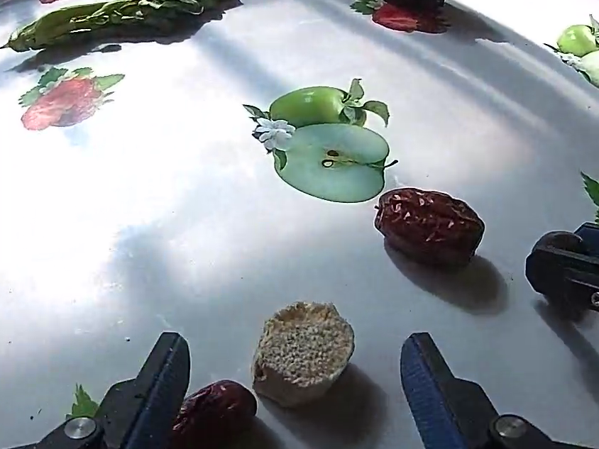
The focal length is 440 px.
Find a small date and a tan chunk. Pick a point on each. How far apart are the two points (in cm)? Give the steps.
Small date: at (214, 417), depth: about 11.9 cm
Tan chunk: at (303, 353), depth: about 12.9 cm
Offset in the image plane: about 3.2 cm
Depth offset = 12.9 - 11.9 = 1.0 cm
Distance = sqrt(offset in the image plane^2 + depth offset^2) = sqrt(3.2^2 + 1.0^2) = 3.4 cm
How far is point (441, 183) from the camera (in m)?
0.20
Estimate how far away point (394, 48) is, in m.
0.28
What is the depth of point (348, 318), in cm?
16.0
